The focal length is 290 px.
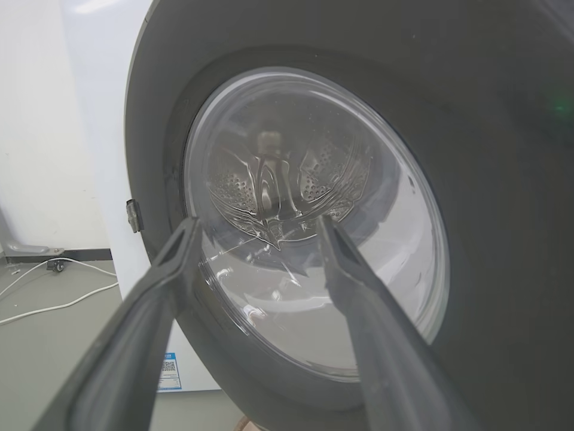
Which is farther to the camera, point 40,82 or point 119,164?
point 40,82

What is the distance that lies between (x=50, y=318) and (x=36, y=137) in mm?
582

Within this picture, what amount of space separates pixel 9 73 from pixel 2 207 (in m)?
0.48

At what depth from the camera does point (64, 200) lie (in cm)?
98.9

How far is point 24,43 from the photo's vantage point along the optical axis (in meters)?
0.77

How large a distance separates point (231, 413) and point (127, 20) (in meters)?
0.70

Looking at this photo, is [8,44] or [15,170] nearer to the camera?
[8,44]

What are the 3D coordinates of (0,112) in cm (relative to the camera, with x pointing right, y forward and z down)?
(-91.4, 83.7, -32.8)

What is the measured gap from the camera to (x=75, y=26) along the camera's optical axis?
0.32m

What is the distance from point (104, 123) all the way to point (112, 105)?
2.8 centimetres

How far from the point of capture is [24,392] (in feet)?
2.00

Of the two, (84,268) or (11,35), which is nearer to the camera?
(11,35)

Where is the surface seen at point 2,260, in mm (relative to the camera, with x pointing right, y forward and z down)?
(-1074, 1011, 171)

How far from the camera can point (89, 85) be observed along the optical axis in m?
0.35

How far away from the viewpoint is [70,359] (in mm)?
698

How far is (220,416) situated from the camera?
1.948 feet

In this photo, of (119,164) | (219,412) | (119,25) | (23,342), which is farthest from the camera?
(23,342)

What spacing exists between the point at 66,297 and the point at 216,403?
65.6 centimetres

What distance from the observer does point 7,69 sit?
790 mm

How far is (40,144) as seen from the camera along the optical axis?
2.943 feet

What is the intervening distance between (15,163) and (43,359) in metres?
0.66

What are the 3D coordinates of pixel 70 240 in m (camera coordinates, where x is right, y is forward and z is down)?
(-0.824, 1.058, 0.095)

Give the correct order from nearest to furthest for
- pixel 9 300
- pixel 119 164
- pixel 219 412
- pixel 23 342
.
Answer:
pixel 119 164, pixel 219 412, pixel 23 342, pixel 9 300
